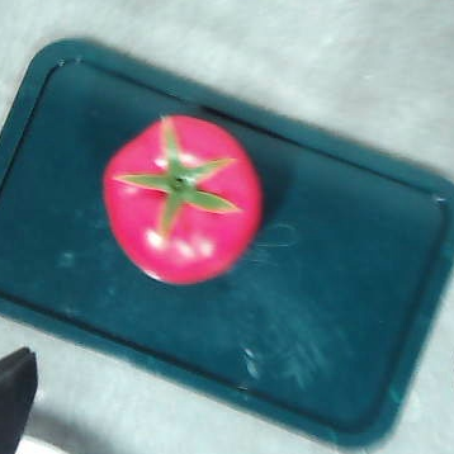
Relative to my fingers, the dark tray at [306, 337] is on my right.
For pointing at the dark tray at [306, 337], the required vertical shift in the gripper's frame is down.
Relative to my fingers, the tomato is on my left.
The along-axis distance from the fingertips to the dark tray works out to 170 millimetres.
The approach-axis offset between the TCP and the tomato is 145 millimetres.
